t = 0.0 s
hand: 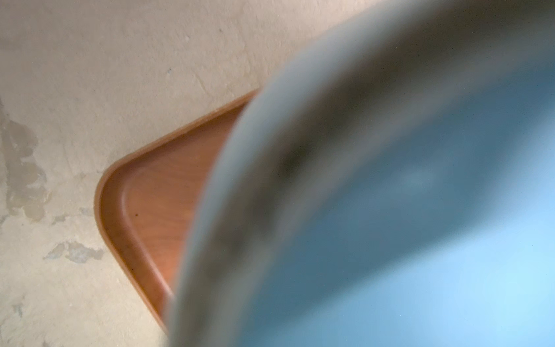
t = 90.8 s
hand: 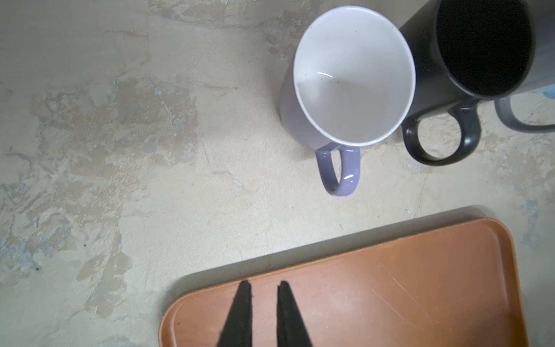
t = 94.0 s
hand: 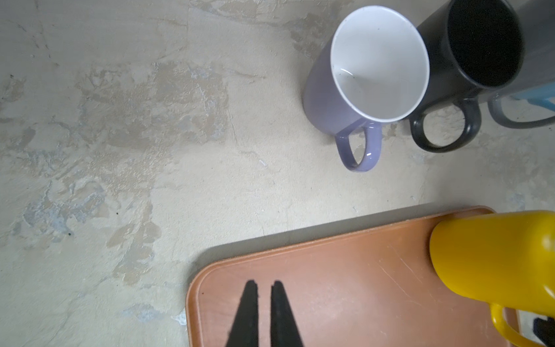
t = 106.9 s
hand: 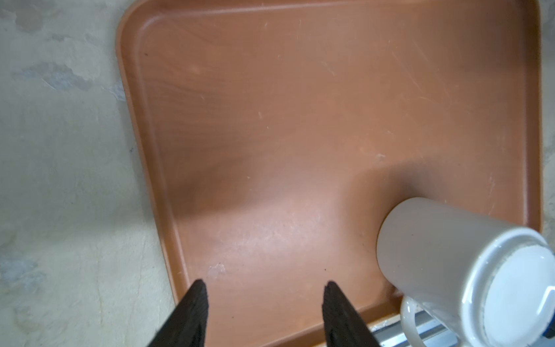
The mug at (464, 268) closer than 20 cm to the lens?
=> yes
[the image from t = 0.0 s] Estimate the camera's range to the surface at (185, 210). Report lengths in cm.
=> The camera sees the surface at (185, 210) at a depth of 12.7 cm.
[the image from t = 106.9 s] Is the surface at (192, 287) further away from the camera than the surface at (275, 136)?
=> no
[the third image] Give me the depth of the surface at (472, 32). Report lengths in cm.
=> The camera is separated from the surface at (472, 32) by 21.6 cm.
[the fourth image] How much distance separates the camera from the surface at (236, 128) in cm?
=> The range from the camera to the surface at (236, 128) is 16.8 cm.
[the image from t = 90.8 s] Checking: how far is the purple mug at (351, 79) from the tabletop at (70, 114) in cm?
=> The direct distance between the purple mug at (351, 79) and the tabletop at (70, 114) works out to 26.5 cm.
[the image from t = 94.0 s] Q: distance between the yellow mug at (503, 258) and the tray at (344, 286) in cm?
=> The distance of the yellow mug at (503, 258) from the tray at (344, 286) is about 13.9 cm.
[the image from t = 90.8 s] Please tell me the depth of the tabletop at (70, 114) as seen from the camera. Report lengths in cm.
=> From where the picture was taken, the tabletop at (70, 114) is about 19.8 cm away.
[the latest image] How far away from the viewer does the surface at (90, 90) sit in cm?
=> The distance from the camera to the surface at (90, 90) is 14.4 cm.
